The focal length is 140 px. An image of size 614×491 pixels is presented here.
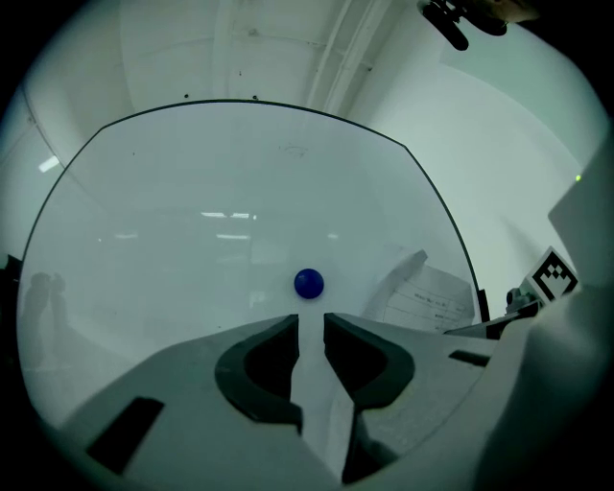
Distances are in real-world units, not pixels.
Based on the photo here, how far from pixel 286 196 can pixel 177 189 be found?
15.0 cm

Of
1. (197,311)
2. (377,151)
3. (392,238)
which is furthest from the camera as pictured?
(377,151)

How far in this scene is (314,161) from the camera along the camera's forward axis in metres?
0.23

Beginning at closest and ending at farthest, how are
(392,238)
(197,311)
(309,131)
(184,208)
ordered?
1. (197,311)
2. (184,208)
3. (392,238)
4. (309,131)

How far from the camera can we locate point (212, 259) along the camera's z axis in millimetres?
128

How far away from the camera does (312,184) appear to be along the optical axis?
0.20 m

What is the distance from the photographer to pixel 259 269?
13.7 cm

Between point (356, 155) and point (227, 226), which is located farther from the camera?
point (356, 155)

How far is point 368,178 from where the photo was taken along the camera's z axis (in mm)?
255

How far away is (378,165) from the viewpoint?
0.29 m

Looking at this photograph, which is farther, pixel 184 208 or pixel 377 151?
pixel 377 151

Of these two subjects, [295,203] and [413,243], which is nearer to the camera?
[295,203]

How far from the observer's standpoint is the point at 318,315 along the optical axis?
131mm

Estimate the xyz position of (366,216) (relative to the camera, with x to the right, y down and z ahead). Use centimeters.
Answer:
(8.9, -4.3, 20.7)

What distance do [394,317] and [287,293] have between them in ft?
0.41

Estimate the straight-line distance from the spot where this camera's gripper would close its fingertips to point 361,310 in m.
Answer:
0.06

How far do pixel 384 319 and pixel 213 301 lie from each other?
0.572 feet

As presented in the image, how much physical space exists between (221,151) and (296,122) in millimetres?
211

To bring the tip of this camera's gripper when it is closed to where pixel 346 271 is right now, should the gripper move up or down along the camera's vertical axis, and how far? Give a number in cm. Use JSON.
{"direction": "up", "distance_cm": 2.3}

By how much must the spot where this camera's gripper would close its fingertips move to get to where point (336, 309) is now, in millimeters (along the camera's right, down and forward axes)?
(21, 12, 28)

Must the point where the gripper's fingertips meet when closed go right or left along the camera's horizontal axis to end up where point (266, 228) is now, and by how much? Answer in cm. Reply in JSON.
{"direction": "left", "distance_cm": 5.4}

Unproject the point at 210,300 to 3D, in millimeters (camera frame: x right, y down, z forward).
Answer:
(-89, 51, 113)

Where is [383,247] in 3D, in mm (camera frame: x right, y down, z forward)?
(104, 4, 187)

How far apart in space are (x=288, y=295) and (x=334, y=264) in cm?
6.1

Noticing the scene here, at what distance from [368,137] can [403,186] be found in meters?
0.21

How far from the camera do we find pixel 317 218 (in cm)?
18.1

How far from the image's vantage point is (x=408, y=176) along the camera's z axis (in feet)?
1.06
